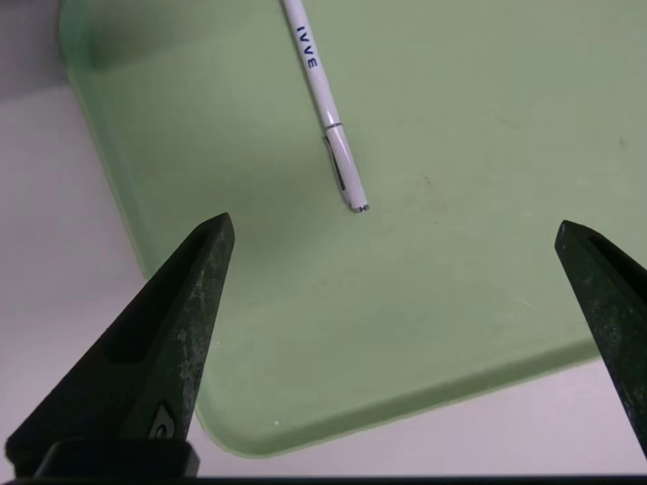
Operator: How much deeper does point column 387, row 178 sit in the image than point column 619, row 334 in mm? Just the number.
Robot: 147
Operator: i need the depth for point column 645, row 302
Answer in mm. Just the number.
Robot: 83
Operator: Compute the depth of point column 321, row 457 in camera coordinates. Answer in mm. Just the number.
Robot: 257
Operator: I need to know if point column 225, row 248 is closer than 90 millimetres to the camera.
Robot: No.
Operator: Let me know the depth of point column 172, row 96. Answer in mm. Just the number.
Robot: 231
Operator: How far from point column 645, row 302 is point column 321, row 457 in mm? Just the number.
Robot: 220
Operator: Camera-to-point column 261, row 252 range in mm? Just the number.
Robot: 241
